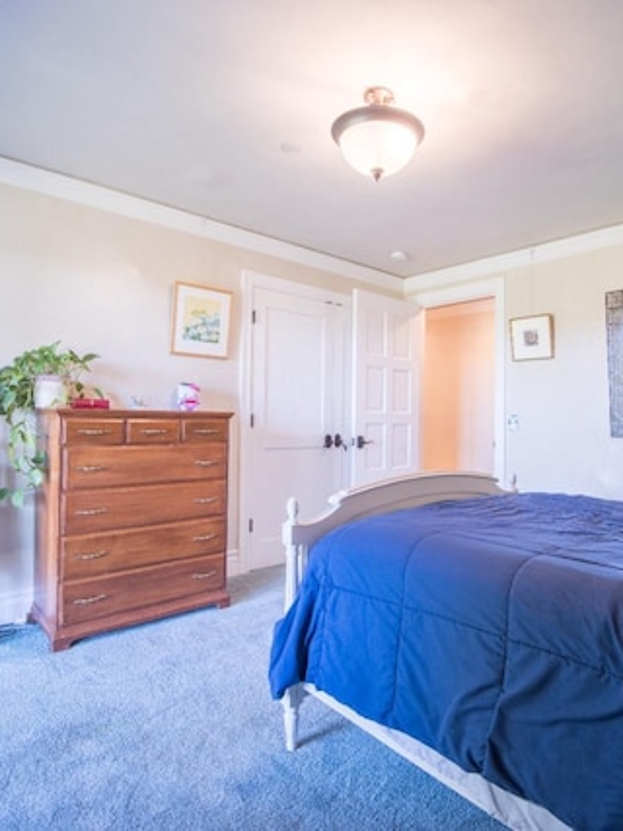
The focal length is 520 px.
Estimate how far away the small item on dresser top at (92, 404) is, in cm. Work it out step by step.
Endpoints: (70, 403), (110, 404)
True size ≈ 20.9 cm
Size in the image = √((110 − 70)² + (404 − 403)²) = 40 px
Distance = focal length × true size ÷ size in the image = 520 × 20.9 ÷ 40 = 271.7 cm
